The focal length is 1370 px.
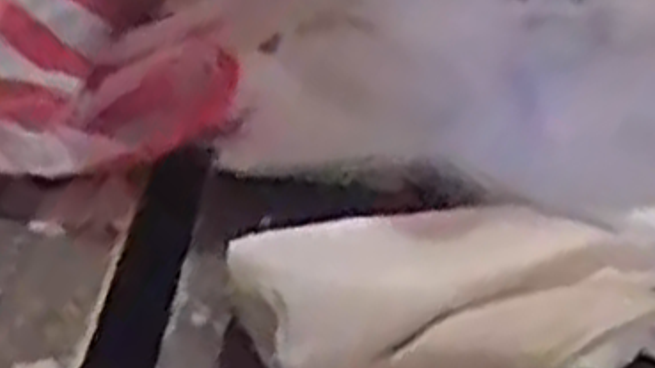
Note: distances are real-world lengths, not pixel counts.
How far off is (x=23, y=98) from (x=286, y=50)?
236mm

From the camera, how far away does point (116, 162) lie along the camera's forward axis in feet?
3.69

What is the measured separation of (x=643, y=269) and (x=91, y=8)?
509 millimetres

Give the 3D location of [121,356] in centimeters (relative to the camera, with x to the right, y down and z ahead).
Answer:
(-17.7, 14.8, 116.3)

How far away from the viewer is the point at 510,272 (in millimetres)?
1035

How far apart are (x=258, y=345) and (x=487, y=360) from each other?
6.41 inches

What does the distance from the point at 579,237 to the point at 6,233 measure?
44.6cm

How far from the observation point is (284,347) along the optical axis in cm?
91.7

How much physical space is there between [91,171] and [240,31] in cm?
18.2

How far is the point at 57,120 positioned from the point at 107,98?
10.3 centimetres

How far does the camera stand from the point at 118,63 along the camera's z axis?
118.4 cm

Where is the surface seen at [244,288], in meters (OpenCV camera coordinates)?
(-0.057, 0.072, 0.936)

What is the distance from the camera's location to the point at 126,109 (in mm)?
1209

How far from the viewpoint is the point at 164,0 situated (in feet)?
4.41

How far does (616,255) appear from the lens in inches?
40.56

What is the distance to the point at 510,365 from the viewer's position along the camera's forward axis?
3.206 ft

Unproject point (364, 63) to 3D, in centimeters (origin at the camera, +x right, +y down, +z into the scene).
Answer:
(3.1, -10.3, 117.0)

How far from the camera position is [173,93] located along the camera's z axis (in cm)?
118.4
